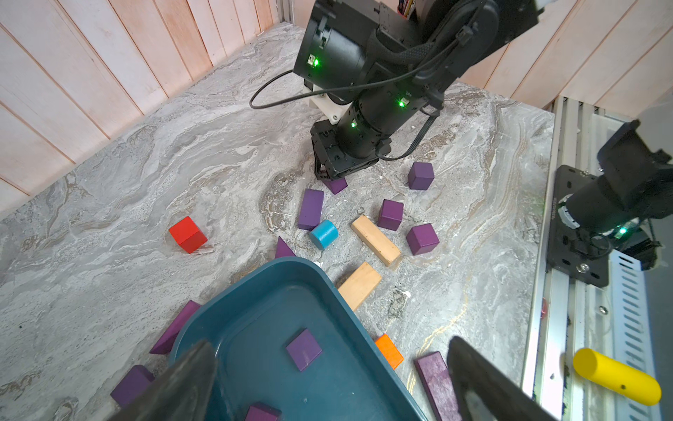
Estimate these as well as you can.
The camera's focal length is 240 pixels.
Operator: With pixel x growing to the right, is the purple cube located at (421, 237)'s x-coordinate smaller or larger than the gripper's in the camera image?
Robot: larger
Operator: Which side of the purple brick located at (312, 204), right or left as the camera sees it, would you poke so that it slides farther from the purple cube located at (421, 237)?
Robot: right
